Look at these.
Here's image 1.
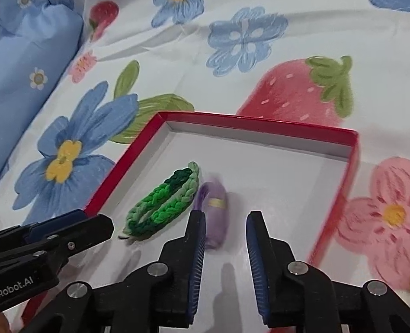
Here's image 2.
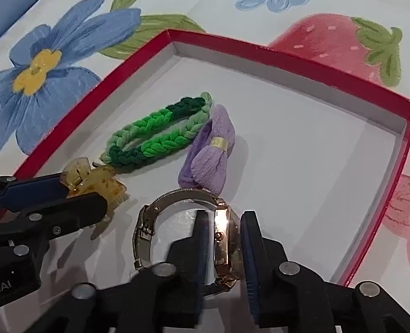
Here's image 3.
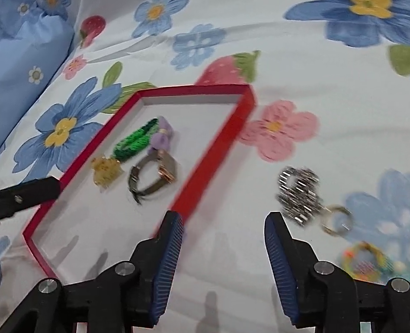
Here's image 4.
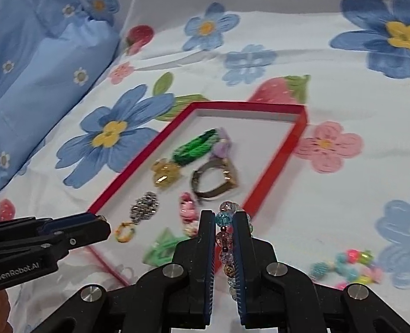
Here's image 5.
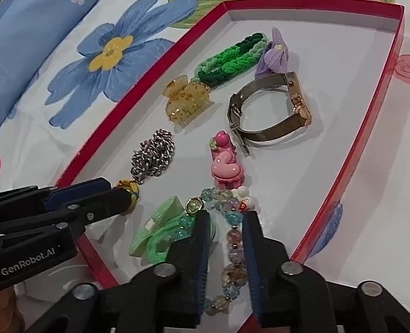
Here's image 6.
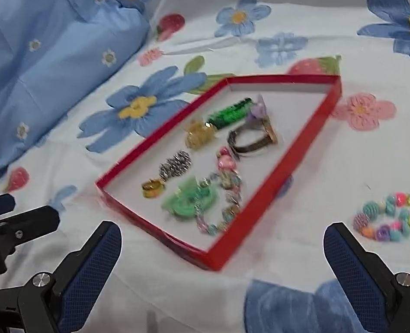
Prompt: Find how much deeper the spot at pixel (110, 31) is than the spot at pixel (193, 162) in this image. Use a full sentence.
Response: The additional distance from the camera to the spot at pixel (110, 31), beyond the spot at pixel (193, 162), is 35.1cm.

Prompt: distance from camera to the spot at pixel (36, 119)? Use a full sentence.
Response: The spot at pixel (36, 119) appears at a camera distance of 57.7cm.

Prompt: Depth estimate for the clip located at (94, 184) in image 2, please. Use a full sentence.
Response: The camera's distance to the clip located at (94, 184) in image 2 comes out to 15.4cm.

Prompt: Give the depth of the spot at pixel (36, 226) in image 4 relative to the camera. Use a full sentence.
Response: Relative to the camera, the spot at pixel (36, 226) in image 4 sits at a depth of 21.1cm.

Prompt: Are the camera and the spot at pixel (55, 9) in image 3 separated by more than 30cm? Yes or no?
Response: Yes

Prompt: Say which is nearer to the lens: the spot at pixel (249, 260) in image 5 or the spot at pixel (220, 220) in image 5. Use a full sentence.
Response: Of the spot at pixel (249, 260) in image 5 and the spot at pixel (220, 220) in image 5, the camera is closer to the spot at pixel (249, 260) in image 5.

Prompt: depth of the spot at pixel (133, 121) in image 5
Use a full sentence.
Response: The spot at pixel (133, 121) in image 5 sits 25.5cm from the camera.

